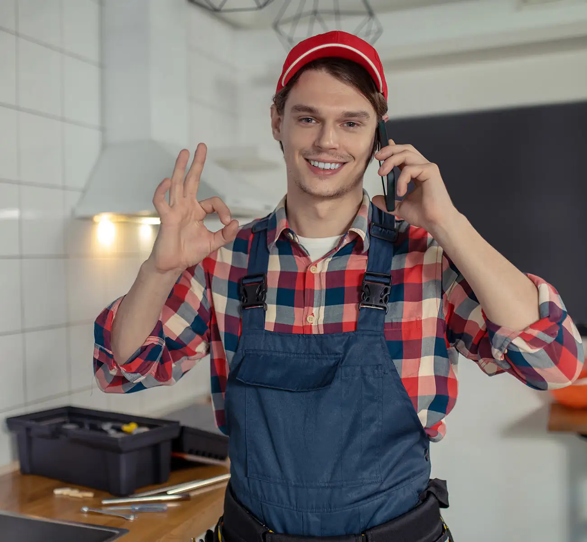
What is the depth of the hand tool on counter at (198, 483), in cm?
161.4
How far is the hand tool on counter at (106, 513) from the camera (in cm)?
147.3
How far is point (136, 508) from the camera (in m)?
1.498
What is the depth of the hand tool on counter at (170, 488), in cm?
157.8
